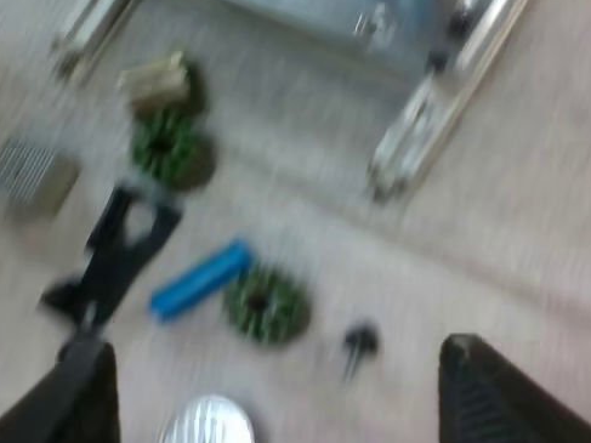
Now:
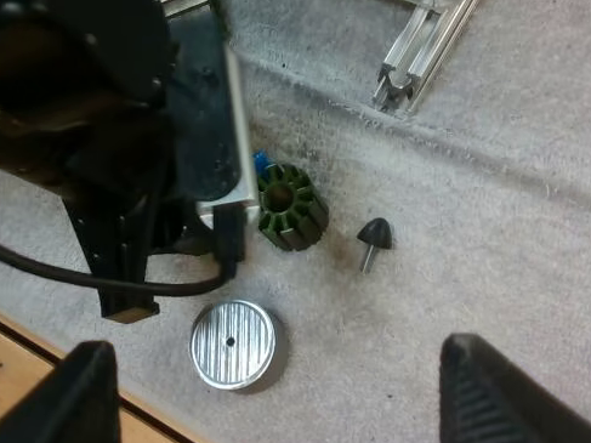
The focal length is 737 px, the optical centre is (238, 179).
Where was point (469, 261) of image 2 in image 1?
hidden
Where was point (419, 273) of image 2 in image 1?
[407, 387]
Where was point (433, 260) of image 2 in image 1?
[423, 373]
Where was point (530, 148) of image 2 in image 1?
[526, 256]
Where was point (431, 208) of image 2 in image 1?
[421, 315]
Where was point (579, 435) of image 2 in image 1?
on the gripper
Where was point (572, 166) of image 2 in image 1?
[569, 279]
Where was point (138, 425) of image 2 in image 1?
out of view
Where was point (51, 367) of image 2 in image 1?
out of view
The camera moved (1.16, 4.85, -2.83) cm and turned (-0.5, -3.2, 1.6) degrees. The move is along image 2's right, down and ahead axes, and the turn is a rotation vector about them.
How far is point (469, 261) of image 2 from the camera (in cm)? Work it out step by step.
In image 1: hidden, so can't triangulate
Depth ≈ 39.3 cm
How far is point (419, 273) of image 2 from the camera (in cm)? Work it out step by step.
In image 1: (407, 387)
Lens distortion: small
Corrected for the turn = (407, 387) rotated by (0.5, 3.2, -1.6) degrees = (456, 378)
Parallax in y = 378 - 273 = 105 px
Pixels from centre = 378 - 179 = 199 px
Depth = (focal length * move down - pixels from centre * move ahead) / parallax = (737 * 4.85 - 199 * (-2.83)) / 105 = (3574.45 - (-563.17)) / 105 = 4137.62 / 105 = 39.4 cm
